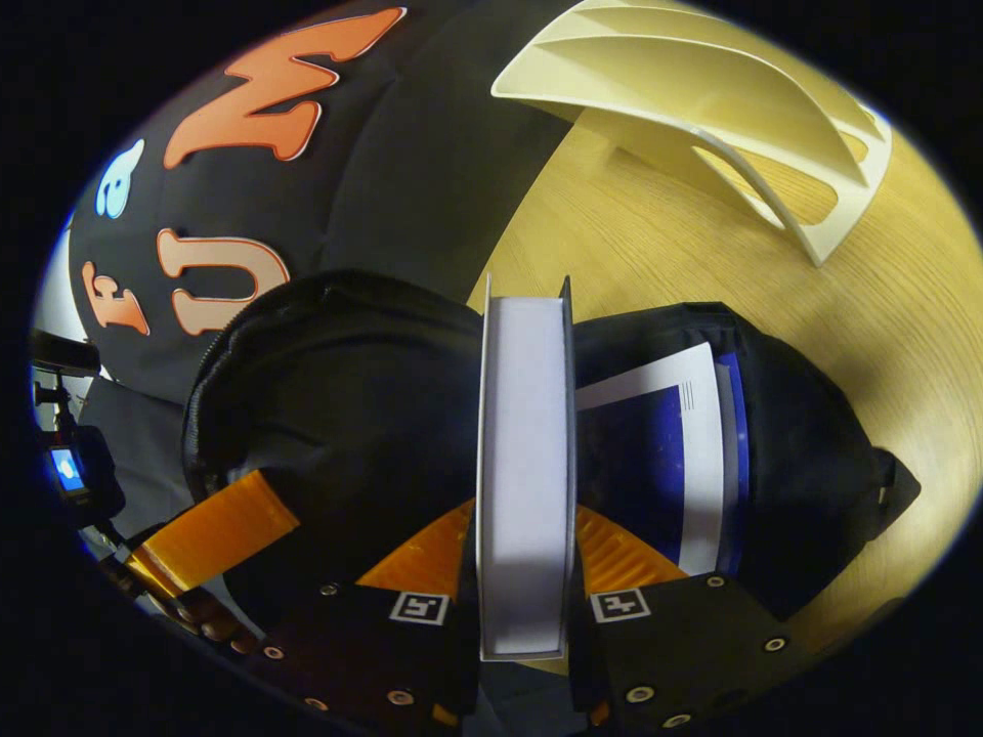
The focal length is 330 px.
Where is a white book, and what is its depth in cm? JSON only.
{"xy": [525, 395], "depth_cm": 13.2}
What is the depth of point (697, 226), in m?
0.20
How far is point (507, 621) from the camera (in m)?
0.10
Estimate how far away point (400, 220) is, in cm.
45.8
